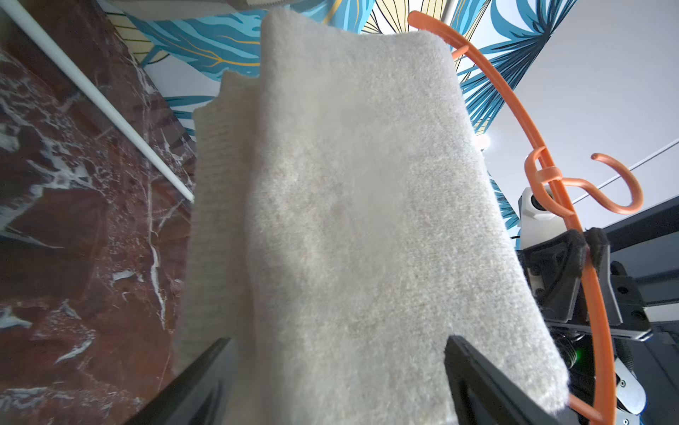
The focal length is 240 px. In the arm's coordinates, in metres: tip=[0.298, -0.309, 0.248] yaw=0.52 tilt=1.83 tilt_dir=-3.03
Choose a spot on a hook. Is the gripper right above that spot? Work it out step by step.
Hook: at (548, 174)
Going straight down, the gripper lands: left of the image
Offset right in the image ≈ -0.075 m (measured in the arm's xy plane; from this camera angle, the point appears right of the landing spot)
Offset up in the image ≈ 0.029 m
Image right, in the arm's axes = (cos(yaw), sin(yaw)) = (cos(0.52), sin(0.52)) = (0.868, 0.497)
Image up, in the arm's axes = (-sin(yaw), cos(yaw)) = (-0.497, 0.868)
Move = offset right × image right + offset up × image up = -0.075 × (0.868, 0.497) + 0.029 × (-0.497, 0.868) = (-0.080, -0.012) m
Target = tip + move = (0.298, -0.309) + (-0.080, -0.012) = (0.218, -0.321) m
Distance to move = √((-0.080)² + (-0.012)²) = 0.081 m
Lined up (within 0.02 m)? 0.081 ≥ 0.02, so no
